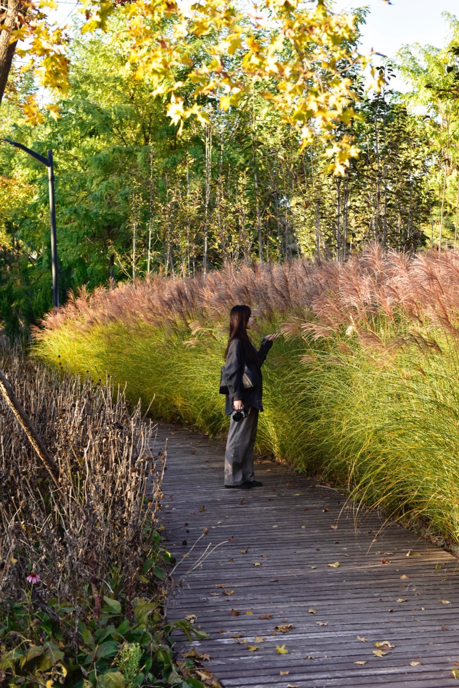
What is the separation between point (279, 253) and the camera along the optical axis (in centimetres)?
1579

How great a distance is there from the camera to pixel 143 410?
1287 centimetres

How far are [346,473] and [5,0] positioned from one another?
5046 mm

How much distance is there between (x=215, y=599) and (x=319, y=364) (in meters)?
3.42

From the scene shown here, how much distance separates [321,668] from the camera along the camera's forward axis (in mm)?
4047

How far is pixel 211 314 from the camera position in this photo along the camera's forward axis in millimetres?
10828

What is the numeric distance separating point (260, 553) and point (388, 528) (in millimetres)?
1170

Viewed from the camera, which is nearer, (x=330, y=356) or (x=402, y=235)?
(x=330, y=356)

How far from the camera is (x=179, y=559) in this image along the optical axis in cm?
586

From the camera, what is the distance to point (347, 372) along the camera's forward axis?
746cm

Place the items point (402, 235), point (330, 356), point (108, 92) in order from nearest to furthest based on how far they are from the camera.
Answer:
point (330, 356), point (402, 235), point (108, 92)

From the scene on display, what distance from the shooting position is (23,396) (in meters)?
8.27

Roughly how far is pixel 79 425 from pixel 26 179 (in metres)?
31.5

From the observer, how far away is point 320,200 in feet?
49.1

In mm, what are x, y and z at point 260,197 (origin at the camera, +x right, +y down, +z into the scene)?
(679, -3218, 17531)

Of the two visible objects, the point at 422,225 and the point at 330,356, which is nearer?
the point at 330,356

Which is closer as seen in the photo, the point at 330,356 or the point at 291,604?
the point at 291,604

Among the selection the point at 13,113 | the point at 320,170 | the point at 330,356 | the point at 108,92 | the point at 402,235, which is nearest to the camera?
the point at 330,356

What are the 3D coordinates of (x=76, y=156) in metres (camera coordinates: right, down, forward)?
(-6.45, -7.93, 33.72)

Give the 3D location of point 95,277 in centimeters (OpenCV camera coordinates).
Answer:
(-533, -264, 3186)

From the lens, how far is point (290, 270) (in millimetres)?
10492

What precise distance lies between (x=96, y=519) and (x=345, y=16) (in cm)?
322

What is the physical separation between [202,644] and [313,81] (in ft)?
10.8
